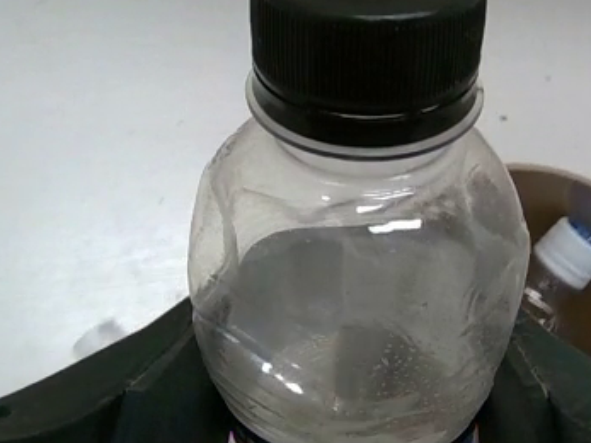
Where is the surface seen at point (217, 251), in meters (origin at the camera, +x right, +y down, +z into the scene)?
(-0.011, 0.004, 0.099)

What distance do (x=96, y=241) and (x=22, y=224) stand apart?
50 millimetres

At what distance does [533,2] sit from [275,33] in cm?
65.9

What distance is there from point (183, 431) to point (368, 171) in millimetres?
51

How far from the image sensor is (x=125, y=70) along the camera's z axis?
54.6cm

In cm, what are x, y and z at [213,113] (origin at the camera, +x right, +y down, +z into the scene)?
(-6.4, -8.6, 54.7)

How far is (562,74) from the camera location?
63.2cm

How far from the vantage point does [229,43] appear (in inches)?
22.51

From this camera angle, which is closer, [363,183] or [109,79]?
[363,183]

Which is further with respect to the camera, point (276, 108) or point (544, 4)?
point (544, 4)

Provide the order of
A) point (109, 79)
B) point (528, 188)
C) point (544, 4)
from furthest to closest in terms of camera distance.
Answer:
point (544, 4)
point (109, 79)
point (528, 188)

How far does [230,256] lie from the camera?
0.318 ft

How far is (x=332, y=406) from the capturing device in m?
0.096

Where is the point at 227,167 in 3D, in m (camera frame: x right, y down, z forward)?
(-0.010, -0.008, 0.099)

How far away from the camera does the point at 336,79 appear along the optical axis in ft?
0.259

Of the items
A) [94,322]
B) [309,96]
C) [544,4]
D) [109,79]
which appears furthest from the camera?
[544,4]

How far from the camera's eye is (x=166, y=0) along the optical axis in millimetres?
575

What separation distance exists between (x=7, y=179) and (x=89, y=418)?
1.517 feet

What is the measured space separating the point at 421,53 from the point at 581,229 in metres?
0.264

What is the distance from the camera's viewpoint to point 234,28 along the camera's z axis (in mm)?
578

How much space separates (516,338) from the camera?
103 mm

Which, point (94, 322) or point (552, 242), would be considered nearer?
point (552, 242)
